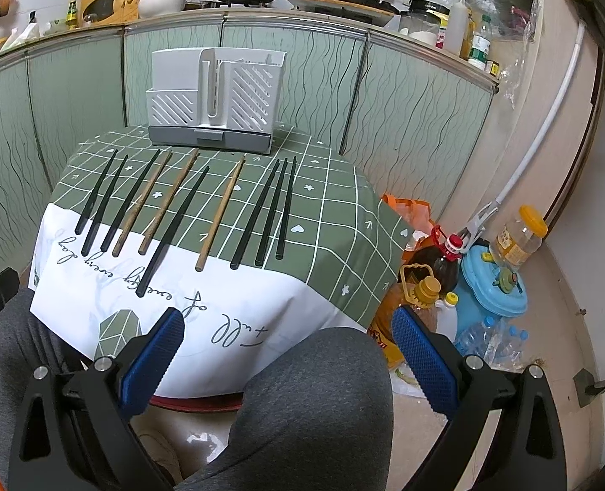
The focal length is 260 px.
Identify whichever of the surface at (x=174, y=287) and the surface at (x=86, y=123) lies farther from the camera.
The surface at (x=86, y=123)
Give the depth of the surface at (x=326, y=68) relative to the camera. In mm, please.
636 mm
Is the surface at (x=326, y=207) further away from the camera than the surface at (x=317, y=334)? Reply YES or NO.
YES
